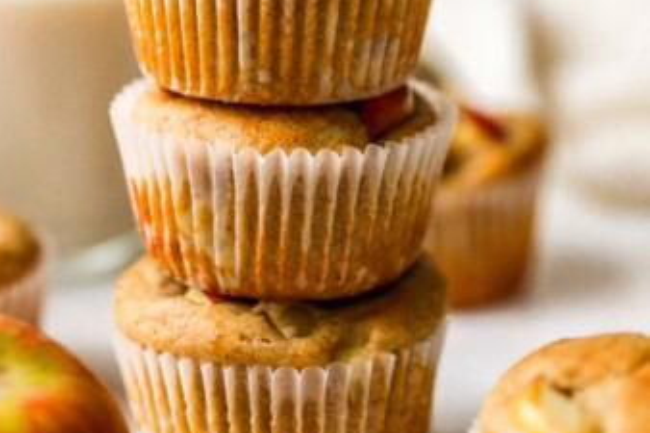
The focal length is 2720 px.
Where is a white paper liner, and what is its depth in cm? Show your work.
Pixel: (281, 208)
Endpoints: (135, 204), (427, 212)
Size in the image = √((427 - 135)² + (212 - 204)²) = 292 px
Actual size ≈ 6.1 cm
Depth = focal length × actual size / size in the image = 2720 × 6.1 / 292 = 56.8 cm
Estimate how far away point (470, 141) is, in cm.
72.6
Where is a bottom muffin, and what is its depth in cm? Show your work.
Pixel: (281, 391)
Endpoints: (124, 380), (431, 395)
Size in the image = √((431 - 124)² + (395 - 380)²) = 307 px
Actual size ≈ 6.5 cm
Depth = focal length × actual size / size in the image = 2720 × 6.5 / 307 = 57.6 cm
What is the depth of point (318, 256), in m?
0.566
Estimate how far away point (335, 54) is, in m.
0.558
